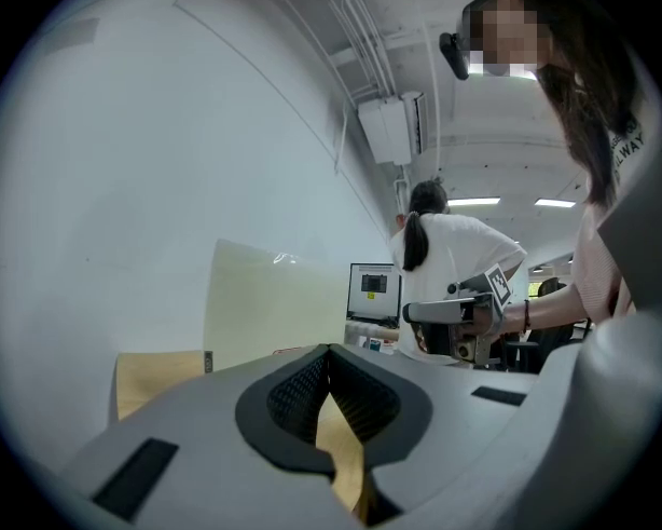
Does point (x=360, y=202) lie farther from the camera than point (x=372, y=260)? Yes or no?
No.

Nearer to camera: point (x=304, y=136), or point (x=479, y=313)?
Point (x=479, y=313), it seems.

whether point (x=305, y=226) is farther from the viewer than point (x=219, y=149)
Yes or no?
Yes.

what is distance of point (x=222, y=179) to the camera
Point (x=222, y=179) sits about 20 inches away.

